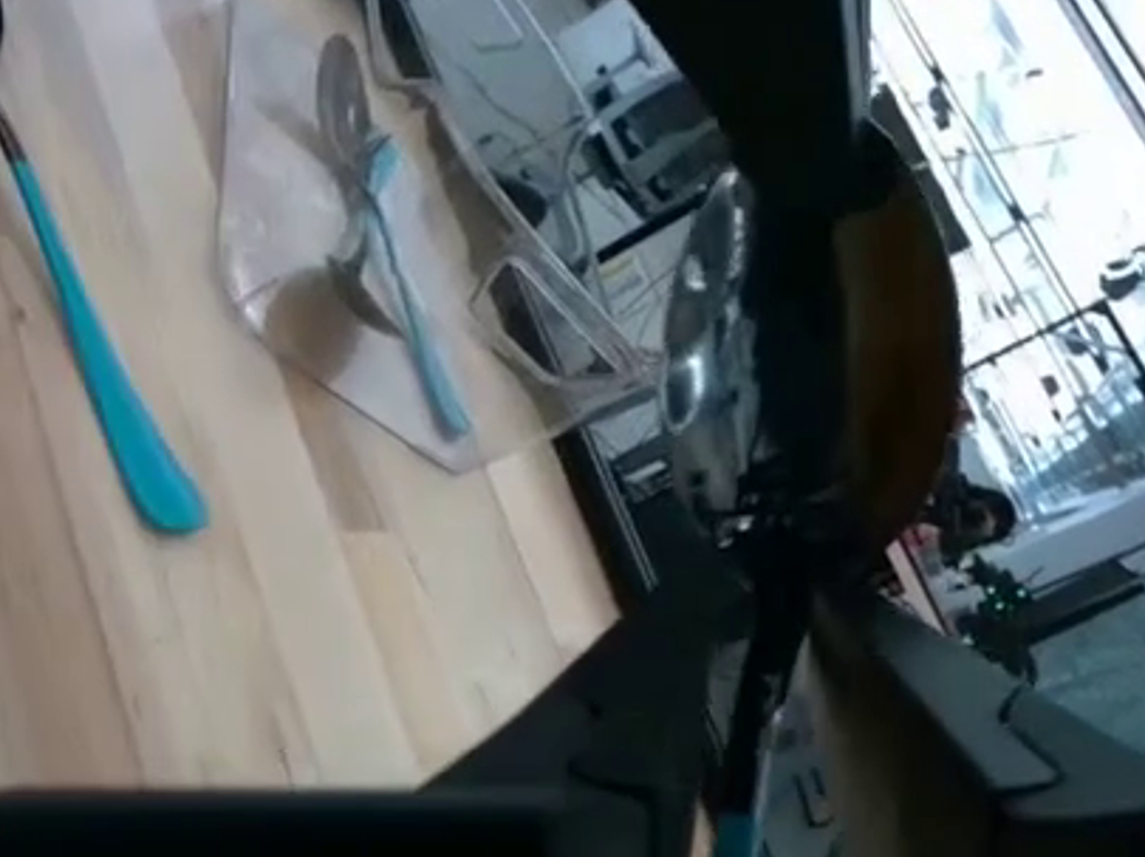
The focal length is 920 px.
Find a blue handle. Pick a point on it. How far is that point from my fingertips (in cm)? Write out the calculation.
Where the fingertips would meet: at (763, 607), depth ≈ 10.9 cm
Blue handle: at (159, 487), depth ≈ 24.8 cm
Ahead = object depth − fingertip depth = 24.8 − 10.9 = 13.9 cm
Right of the fingertips ≈ -15.0 cm
Down from the fingertips ≈ -0.8 cm
Distance = √(ahead² + right² + down²) = √(13.9² + (-15.0)² + (-0.8)²) = 20.5 cm
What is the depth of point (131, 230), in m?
0.290
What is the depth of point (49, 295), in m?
0.247
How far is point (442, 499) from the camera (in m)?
0.395
